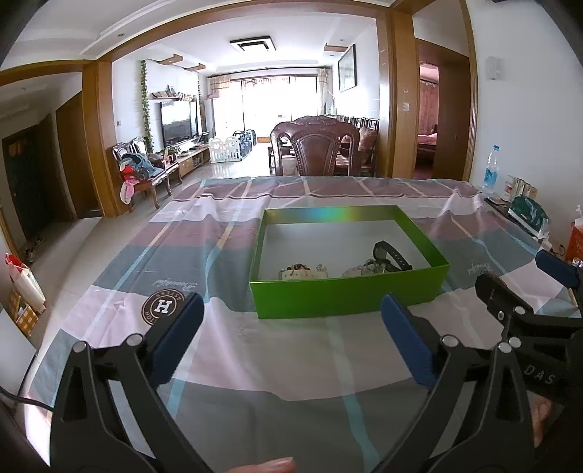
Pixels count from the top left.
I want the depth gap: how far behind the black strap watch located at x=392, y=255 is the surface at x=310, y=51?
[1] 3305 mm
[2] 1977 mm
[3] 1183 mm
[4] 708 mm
[1] 3305 mm
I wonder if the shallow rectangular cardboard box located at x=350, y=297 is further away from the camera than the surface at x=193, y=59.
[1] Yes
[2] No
[2] No
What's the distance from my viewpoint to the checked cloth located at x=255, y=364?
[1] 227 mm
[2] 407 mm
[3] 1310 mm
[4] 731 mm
[1] 227 mm
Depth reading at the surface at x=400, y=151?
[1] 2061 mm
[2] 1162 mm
[1] 2061 mm
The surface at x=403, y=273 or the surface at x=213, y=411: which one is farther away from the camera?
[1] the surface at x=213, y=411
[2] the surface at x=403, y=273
[2] the surface at x=403, y=273
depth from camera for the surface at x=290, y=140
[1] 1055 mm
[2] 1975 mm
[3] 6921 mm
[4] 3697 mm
[1] 1055 mm
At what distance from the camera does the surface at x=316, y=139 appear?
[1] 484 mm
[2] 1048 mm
[2] 1048 mm
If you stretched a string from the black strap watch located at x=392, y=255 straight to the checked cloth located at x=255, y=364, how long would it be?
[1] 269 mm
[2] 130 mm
[1] 269 mm
